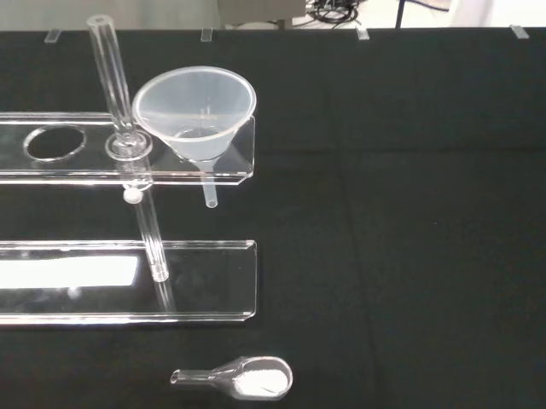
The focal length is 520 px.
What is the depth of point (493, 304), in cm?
53.1
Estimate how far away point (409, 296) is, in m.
0.54
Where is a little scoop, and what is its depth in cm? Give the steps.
Position in the image: (251, 378)
Edges: (171, 378), (292, 378)
Size in the image = 292 - 171 = 121 px
Physical size ≈ 10.8 cm
Distance = focal length * physical size / size in the image = 520 * 10.8 / 121 = 46.4 cm
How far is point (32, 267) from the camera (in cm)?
55.1
